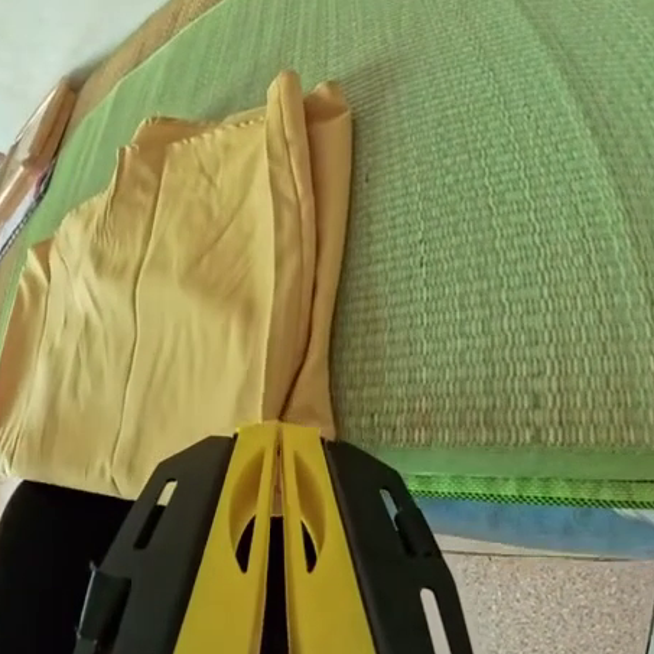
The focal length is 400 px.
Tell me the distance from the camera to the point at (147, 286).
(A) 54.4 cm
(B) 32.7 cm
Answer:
(B) 32.7 cm
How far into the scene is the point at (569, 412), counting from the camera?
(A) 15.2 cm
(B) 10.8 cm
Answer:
(A) 15.2 cm
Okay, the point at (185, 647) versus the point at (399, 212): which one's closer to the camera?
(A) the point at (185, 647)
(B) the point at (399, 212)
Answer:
(A) the point at (185, 647)
